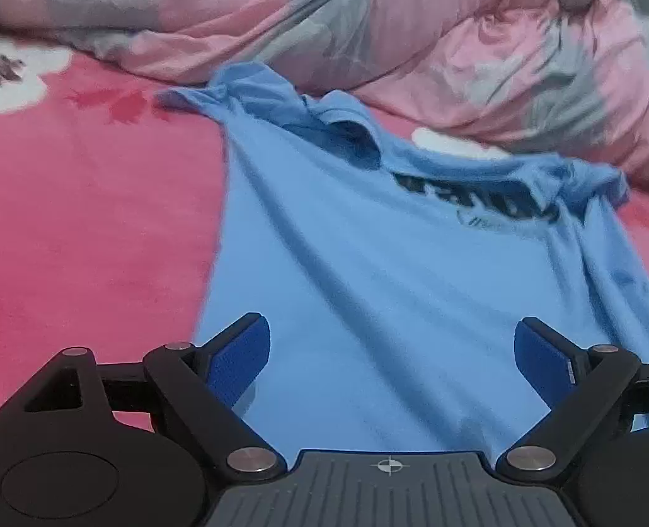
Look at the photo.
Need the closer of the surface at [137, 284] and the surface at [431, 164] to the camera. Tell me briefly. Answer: The surface at [137, 284] is nearer.
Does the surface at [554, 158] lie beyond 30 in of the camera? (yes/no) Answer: no
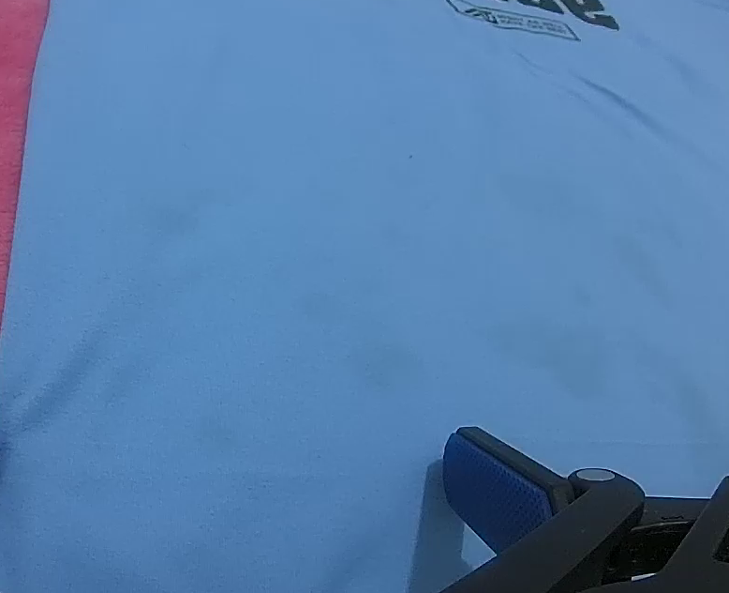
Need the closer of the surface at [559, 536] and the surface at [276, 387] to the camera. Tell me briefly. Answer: The surface at [559, 536] is nearer.
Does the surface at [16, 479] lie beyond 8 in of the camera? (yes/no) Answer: no
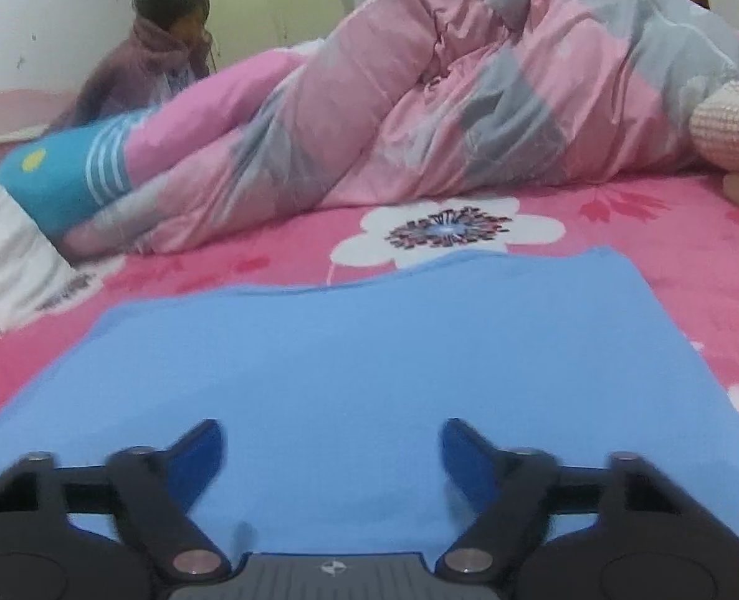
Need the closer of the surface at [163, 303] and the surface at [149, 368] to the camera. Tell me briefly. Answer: The surface at [149, 368] is nearer.
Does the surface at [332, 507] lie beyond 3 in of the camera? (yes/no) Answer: yes
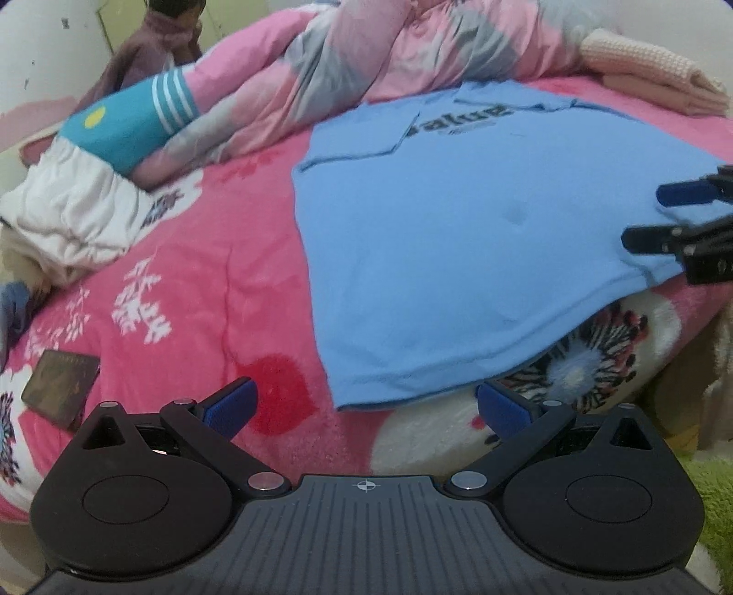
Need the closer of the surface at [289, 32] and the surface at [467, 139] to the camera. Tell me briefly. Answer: The surface at [467, 139] is nearer.
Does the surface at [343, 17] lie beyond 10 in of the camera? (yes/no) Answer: yes
